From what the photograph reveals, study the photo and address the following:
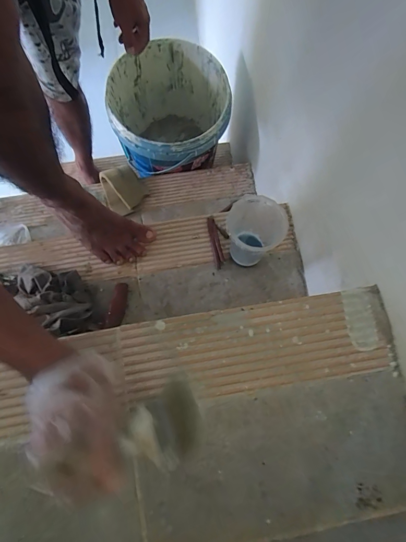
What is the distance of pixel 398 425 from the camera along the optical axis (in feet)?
1.17

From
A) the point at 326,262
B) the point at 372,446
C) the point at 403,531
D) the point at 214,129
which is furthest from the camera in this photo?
the point at 214,129

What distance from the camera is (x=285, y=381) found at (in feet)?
1.20

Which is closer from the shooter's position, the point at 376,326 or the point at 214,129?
the point at 376,326

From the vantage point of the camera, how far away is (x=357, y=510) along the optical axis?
340mm

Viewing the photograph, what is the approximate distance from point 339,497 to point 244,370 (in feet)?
0.54

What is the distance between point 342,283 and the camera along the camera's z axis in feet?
1.58

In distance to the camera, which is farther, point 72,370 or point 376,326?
point 376,326

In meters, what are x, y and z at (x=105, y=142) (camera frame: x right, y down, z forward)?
(-0.309, -0.406, 0.995)

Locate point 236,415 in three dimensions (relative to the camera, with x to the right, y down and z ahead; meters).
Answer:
(0.037, 0.163, 0.356)

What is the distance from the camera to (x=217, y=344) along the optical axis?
37.4 centimetres

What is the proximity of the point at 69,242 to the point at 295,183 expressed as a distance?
449 mm

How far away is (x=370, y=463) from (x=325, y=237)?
31.2 cm

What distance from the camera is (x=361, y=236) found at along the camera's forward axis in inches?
15.83

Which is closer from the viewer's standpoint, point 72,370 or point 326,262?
point 72,370

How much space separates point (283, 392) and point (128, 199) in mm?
662

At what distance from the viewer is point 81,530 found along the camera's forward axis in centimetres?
33.0

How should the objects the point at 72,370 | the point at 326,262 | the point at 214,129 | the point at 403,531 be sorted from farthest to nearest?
1. the point at 214,129
2. the point at 326,262
3. the point at 403,531
4. the point at 72,370

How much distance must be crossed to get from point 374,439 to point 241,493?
0.16 metres

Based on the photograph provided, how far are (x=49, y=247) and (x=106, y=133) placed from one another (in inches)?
20.50

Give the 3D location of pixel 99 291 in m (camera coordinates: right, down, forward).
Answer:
(-0.197, 0.038, 0.604)

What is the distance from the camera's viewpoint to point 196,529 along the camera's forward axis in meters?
0.33

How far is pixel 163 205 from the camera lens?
87.1 centimetres
